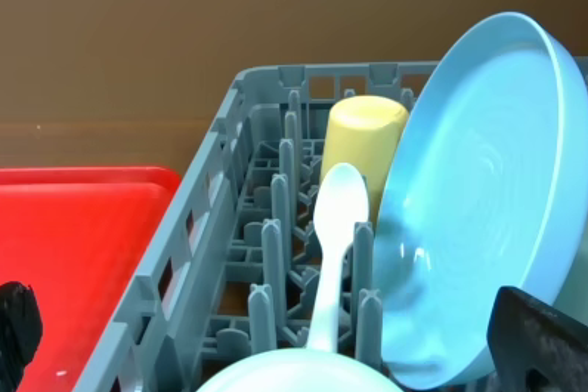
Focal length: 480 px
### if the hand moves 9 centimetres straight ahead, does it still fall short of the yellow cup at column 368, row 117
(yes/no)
yes

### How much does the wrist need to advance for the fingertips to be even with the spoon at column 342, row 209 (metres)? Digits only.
0.168

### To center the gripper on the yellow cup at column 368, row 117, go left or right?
right

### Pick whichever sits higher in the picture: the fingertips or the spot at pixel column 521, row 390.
the fingertips

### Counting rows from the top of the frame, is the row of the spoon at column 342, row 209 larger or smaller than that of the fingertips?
smaller

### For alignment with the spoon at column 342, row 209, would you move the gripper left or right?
right

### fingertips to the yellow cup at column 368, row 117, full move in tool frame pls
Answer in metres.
right: 0.072, down: 0.055, forward: 0.228

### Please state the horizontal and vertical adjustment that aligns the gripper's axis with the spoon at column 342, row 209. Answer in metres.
right: 0.047, down: 0.088

